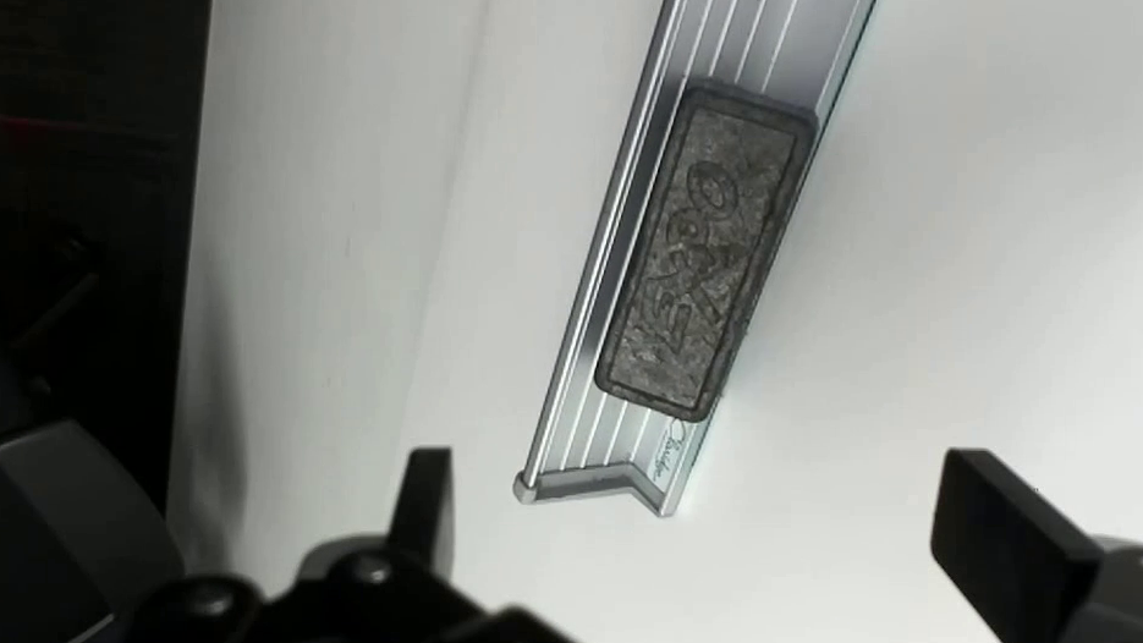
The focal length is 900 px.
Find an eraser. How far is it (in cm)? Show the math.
Position in the image: (704, 257)
Endpoints: (649, 407), (756, 95)
Size in pixels = sqrt((756 - 649)**2 + (407 - 95)**2) = 330 px
True size ~ 12.7 cm
Distance = focal length * true size / size in pixels = 900 * 12.7 / 330 = 34.6 cm
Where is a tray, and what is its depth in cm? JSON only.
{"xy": [591, 427], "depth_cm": 41.8}
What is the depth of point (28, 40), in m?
1.24
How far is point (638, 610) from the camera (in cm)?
46.4
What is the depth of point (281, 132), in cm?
103.1
